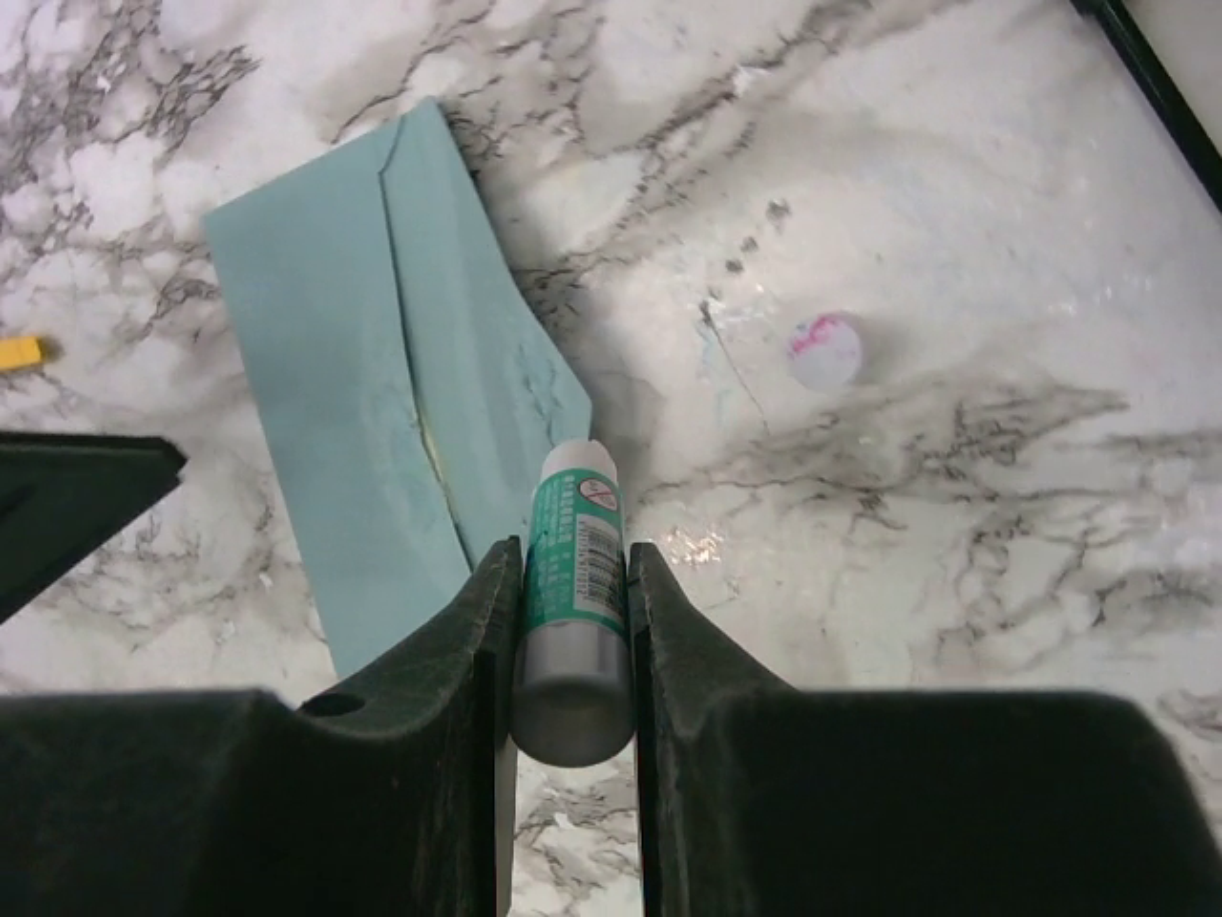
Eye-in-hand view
will need to grip the cap, how wide is it
approximately 1.9 cm
Estimate how far the glue stick located at (573,574) lies from the cap located at (825,352) in the physical scene.
approximately 10.3 cm
How far off is the envelope located at (325,383) from the counter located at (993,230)?
approximately 23.7 cm
